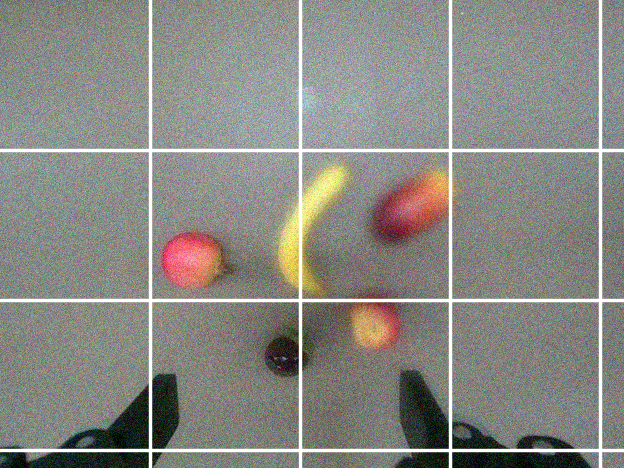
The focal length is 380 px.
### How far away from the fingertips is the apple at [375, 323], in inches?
13.6 inches in a straight line.

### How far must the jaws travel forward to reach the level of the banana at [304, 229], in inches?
13.8 inches ahead.

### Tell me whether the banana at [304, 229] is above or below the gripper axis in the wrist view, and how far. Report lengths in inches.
Moving 1.7 inches up aligns it.

